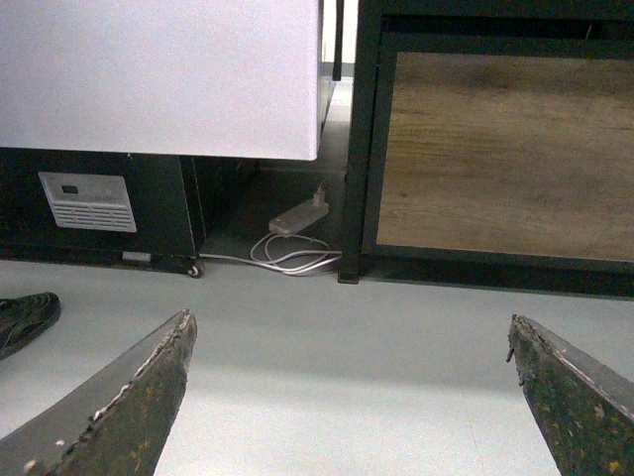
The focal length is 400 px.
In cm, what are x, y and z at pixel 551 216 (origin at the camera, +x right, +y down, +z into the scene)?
(50.2, -5.4, 83.8)

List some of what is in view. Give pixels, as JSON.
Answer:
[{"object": "dark shoe", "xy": [25, 318]}]

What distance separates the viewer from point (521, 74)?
698 millimetres

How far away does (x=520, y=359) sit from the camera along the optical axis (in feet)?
0.311

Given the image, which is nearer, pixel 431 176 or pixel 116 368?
pixel 116 368

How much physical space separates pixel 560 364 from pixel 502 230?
866 mm

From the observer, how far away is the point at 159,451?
3.29 inches

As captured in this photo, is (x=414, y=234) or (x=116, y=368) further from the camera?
(x=414, y=234)

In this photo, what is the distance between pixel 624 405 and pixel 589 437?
0.011 metres

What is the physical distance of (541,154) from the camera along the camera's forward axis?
768 mm

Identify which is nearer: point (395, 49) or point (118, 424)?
point (118, 424)

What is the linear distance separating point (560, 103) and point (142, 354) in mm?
845

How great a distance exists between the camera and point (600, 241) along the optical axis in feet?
2.825

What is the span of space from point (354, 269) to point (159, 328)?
86.0 centimetres

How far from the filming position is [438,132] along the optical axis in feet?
2.512

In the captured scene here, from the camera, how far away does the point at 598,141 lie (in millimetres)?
746

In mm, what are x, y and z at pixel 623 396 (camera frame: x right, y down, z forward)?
(55, 27, 70)

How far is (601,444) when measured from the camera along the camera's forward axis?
0.071 meters
